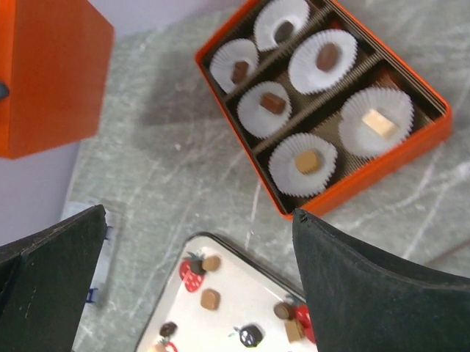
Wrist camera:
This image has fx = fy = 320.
Give the along-axis distance from the fingertip plane to the chocolate at (327, 59).
a) 12.1 inches
b) 7.2 inches
c) 34.3 inches
d) 20.4 inches
a
What is the fingertip distance to the strawberry-printed tray at (227, 309)?
a) 22.1 inches
b) 13.6 inches
c) 35.9 inches
d) 58.4 inches
b
Are the gripper fingertips closer than 8.9 inches to the orange box at (380, 70)?
a) Yes
b) No
b
The chocolate at (327, 59), left or right of the fingertips, and how much?
a) 6.4 inches left
b) 6.4 inches right
b
